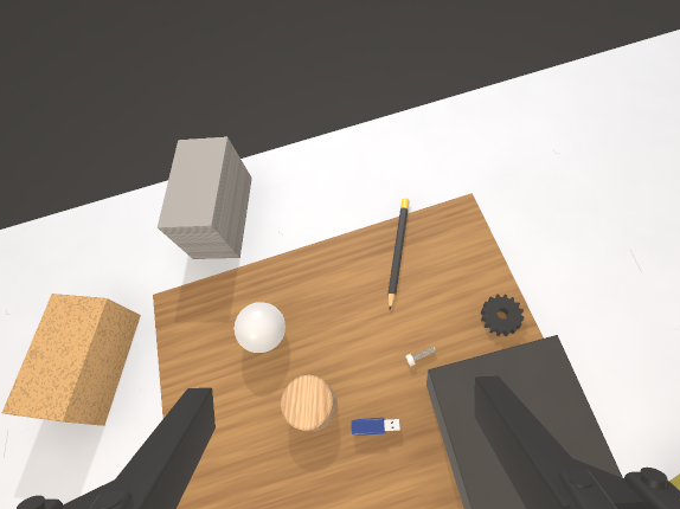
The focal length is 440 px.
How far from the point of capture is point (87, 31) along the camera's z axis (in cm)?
186.6

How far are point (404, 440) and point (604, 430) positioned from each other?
0.492 feet

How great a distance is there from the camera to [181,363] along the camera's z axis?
40.3 centimetres

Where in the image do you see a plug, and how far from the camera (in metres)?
[373,426], 0.343 metres

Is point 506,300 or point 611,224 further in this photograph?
point 611,224

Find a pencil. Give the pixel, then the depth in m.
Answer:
(398, 251), 0.406 m

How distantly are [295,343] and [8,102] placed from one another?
196.7cm

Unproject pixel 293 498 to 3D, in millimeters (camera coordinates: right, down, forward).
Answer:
(-36, 187, 344)

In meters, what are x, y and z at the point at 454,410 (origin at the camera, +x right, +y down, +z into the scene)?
(0.074, 0.100, 0.284)

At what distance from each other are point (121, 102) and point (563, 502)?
188.9cm

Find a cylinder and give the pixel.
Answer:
[308,404]

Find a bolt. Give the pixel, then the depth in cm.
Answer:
(418, 355), 36.6 cm

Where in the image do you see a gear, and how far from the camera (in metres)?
(498, 322), 0.362 metres

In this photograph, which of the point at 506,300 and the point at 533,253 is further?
the point at 533,253

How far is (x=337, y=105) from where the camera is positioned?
1488mm

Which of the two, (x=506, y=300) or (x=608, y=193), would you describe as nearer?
(x=506, y=300)

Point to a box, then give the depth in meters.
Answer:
[543, 394], 0.279 meters

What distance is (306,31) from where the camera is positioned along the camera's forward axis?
1.663 meters

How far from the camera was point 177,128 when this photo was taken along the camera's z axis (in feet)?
5.112

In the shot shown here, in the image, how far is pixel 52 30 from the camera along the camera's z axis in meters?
1.905

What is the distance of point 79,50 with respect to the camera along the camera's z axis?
182.0 centimetres

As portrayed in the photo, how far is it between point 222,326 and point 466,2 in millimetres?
1647

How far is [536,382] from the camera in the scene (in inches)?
11.11
